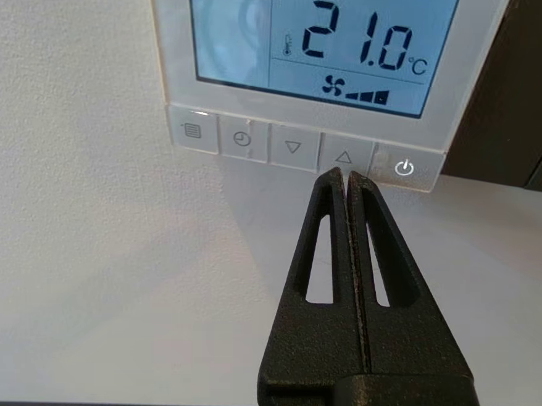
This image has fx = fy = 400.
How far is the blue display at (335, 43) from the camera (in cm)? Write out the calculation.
Physical size: about 6.3 cm
Edge pixels: (194, 43), (444, 43)
Size in the image = 444 - 194 = 250 px
Depth = focal length * physical size / size in the image = 400 * 6.3 / 250 = 10.1 cm
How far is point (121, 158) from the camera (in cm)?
15.8
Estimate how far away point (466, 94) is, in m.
0.10
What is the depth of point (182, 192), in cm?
16.6
